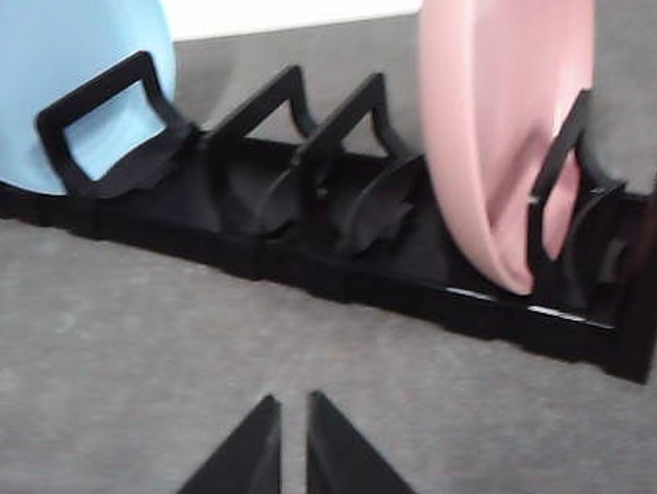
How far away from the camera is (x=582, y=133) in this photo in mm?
368

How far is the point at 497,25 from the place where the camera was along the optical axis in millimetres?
344

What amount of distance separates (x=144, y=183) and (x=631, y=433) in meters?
0.310

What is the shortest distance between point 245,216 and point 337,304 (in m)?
0.070

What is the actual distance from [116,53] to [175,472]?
12.50 inches

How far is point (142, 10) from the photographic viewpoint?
0.492 metres

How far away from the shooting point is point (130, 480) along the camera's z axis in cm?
28.2

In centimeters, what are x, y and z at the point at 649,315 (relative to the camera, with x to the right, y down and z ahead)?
(12.4, 2.6, 28.1)

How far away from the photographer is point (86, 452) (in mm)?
295

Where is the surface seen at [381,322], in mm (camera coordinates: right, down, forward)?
(26, 37, 345)

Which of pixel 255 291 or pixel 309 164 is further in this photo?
pixel 255 291

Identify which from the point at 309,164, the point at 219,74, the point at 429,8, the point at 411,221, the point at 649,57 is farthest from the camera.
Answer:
the point at 219,74

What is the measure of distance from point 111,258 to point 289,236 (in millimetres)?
108

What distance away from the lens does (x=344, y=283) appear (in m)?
0.350

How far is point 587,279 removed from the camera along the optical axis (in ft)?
1.088

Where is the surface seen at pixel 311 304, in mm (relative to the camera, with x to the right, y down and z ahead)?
(-9, 29, 361)

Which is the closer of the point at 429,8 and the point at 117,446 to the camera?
the point at 429,8

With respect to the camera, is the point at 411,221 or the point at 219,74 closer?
the point at 411,221

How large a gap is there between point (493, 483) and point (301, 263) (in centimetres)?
14.2

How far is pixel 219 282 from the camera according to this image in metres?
0.382

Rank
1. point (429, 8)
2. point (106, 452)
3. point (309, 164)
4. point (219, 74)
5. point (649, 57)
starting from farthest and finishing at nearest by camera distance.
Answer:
1. point (219, 74)
2. point (649, 57)
3. point (309, 164)
4. point (106, 452)
5. point (429, 8)

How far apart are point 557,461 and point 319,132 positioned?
0.182m

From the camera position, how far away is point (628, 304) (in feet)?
0.942
